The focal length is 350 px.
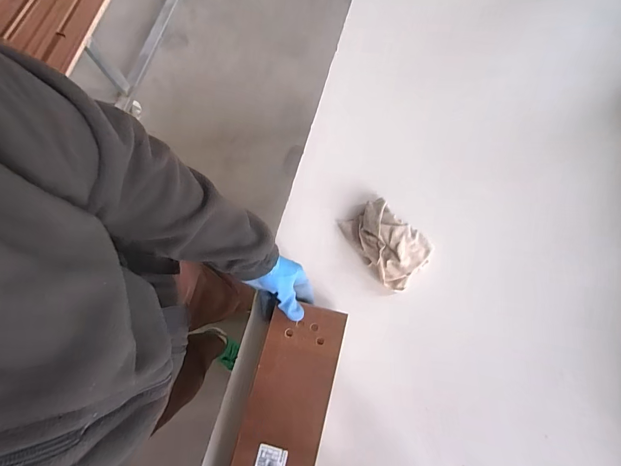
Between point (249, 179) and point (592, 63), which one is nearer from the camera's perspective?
point (592, 63)

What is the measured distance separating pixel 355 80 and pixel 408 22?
0.623ft

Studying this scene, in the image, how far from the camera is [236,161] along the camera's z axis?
1.519m

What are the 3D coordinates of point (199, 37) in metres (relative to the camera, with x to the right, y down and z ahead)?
(-0.572, -1.011, 1.805)

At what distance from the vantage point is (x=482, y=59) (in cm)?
77.4

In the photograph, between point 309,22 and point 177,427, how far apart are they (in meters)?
2.019

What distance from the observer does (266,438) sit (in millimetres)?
504

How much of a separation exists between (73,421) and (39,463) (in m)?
0.023

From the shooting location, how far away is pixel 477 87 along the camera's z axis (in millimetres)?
771

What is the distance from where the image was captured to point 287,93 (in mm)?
1710

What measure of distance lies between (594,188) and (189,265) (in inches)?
30.23

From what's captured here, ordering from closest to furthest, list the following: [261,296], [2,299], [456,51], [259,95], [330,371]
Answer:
[2,299] < [330,371] < [261,296] < [456,51] < [259,95]

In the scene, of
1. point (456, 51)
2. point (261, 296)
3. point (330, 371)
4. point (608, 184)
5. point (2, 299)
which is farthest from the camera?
point (456, 51)

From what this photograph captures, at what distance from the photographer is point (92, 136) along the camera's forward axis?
292mm

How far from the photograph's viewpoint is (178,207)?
0.398 meters

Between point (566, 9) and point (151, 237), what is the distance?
0.958 meters

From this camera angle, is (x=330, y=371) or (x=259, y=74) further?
(x=259, y=74)

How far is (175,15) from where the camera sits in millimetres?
1793

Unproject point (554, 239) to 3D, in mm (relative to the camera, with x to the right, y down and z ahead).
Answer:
(465, 12, 666)

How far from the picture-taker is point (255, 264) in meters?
0.466

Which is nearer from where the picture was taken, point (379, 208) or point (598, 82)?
point (379, 208)

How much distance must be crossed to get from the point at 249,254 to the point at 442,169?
19.89 inches

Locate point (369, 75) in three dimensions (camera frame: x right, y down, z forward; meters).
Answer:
(0.132, -0.351, 0.778)
